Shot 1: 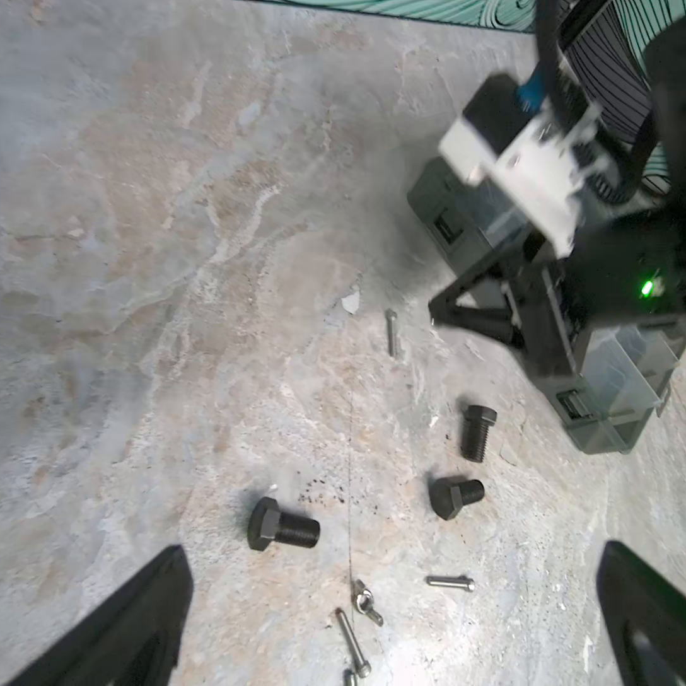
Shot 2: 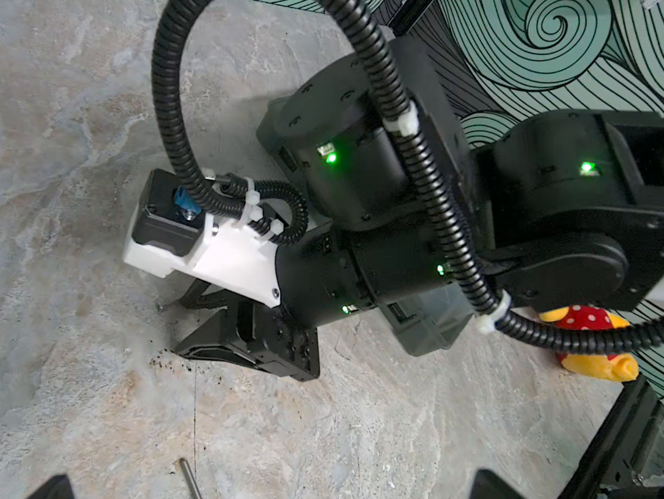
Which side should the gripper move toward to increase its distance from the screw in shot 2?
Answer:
Right
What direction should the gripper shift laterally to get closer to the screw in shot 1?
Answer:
Right
